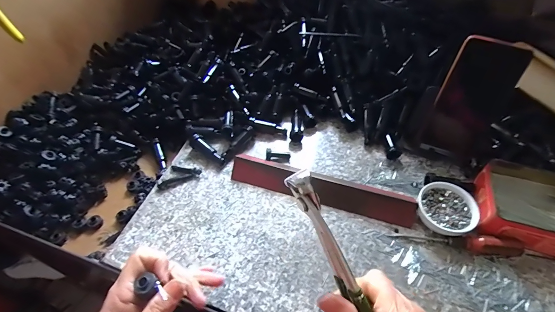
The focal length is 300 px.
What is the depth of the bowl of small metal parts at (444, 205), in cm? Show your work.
Edges: (417, 211), (479, 211)
Actual size ≈ 8.3 cm
Size in pixels = 479 − 417 = 62 px
Depth = focal length × actual size ÷ size in pixels = 300 × 8.3 ÷ 62 = 40.2 cm
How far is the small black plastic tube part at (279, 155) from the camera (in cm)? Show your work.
Edges: (265, 153), (290, 157)
Actual size ≈ 3.9 cm
Size in pixels = √((290 − 265)² + (157 − 153)²) = 25 px
Depth = focal length × actual size ÷ size in pixels = 300 × 3.9 ÷ 25 = 46.8 cm
